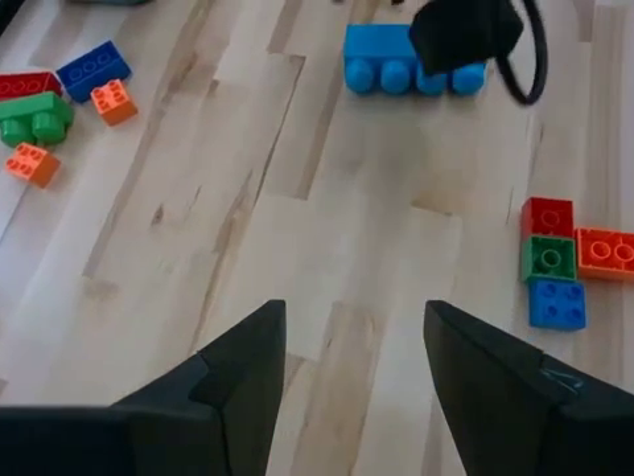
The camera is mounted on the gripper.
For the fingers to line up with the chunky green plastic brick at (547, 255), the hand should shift 0.16 m right.
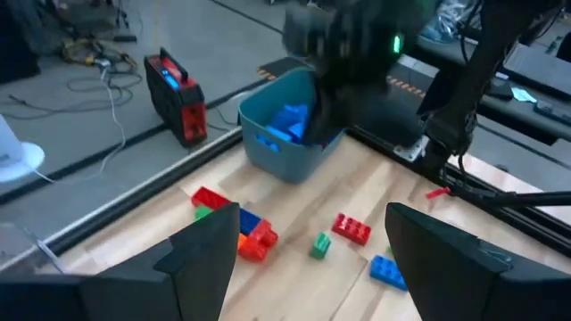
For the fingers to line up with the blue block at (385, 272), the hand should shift 0.14 m right.
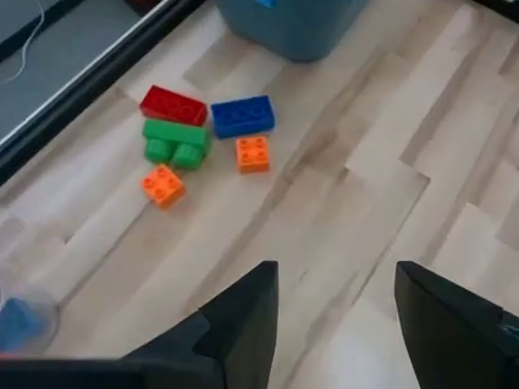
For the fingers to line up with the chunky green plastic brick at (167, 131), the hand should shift 0.15 m left.
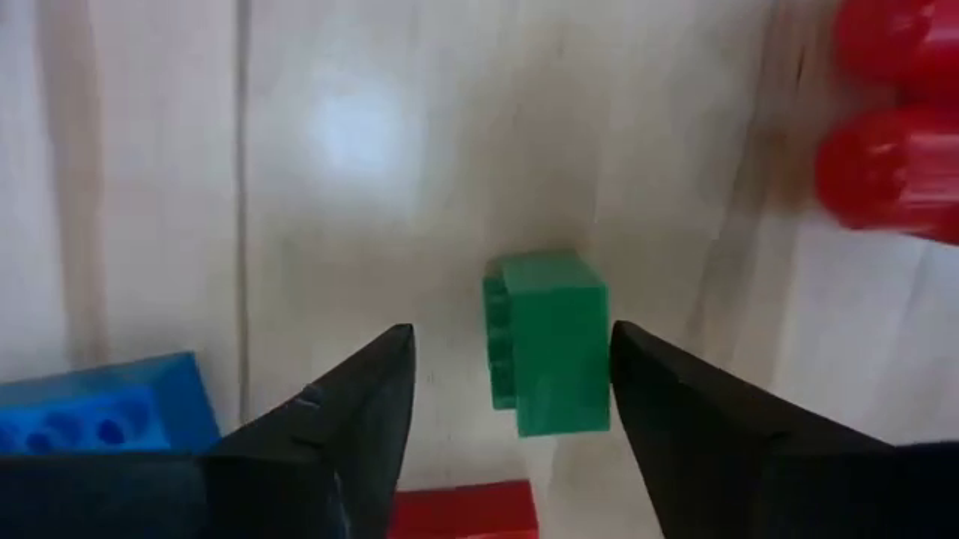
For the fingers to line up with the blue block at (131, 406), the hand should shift 0.09 m left.
